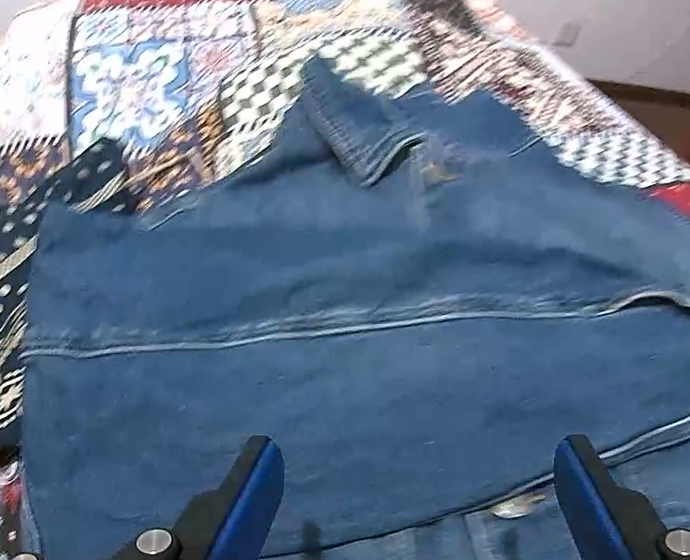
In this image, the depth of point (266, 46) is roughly 0.493 metres.
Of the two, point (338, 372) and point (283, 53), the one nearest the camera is point (338, 372).
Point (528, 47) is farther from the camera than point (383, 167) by 0.330 metres.
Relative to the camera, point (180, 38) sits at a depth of 0.481 metres.
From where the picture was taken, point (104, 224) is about 0.275 metres away.
